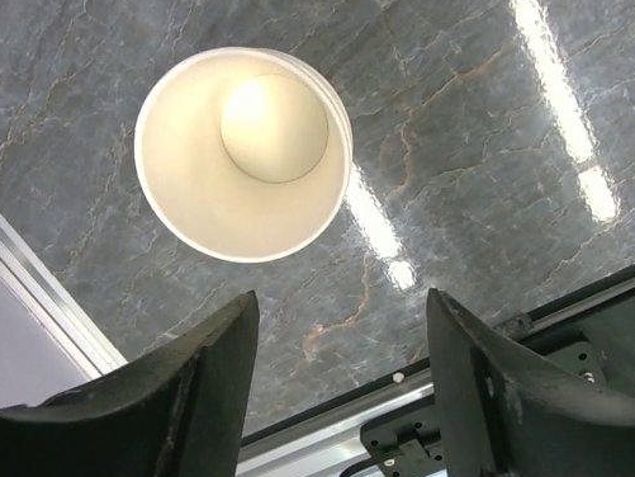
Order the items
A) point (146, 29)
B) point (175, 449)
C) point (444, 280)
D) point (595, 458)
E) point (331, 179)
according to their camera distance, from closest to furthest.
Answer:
point (595, 458), point (175, 449), point (331, 179), point (146, 29), point (444, 280)

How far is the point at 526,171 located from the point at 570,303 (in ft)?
0.37

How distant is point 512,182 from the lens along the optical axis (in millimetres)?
332

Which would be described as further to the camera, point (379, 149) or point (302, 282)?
point (302, 282)

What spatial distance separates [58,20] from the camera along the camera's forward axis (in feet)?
1.03

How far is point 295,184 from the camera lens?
28.7 centimetres

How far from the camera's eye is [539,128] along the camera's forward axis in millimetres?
317

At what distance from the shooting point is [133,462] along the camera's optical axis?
0.209 feet

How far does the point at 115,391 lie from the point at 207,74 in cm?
17.4

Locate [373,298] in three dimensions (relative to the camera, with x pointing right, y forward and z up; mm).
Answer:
(42, 372, -45)

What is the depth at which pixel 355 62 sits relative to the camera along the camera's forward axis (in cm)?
31.1

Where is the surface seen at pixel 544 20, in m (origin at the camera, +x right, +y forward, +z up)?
(0.138, 0.294, 0.133)

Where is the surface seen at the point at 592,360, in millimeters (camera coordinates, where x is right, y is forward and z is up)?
(211, 367, -94)

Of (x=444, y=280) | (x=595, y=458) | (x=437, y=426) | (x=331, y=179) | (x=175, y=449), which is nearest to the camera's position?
(x=595, y=458)

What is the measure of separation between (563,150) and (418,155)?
9.7 cm

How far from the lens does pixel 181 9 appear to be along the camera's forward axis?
306mm

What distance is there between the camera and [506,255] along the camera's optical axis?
13.88 inches

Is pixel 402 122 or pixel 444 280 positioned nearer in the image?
pixel 402 122

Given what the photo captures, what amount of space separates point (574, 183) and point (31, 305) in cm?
42.3

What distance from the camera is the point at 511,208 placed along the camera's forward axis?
339 millimetres

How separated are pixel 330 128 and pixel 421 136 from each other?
0.438 ft

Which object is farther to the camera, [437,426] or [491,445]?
[437,426]

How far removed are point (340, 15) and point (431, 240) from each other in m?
0.16
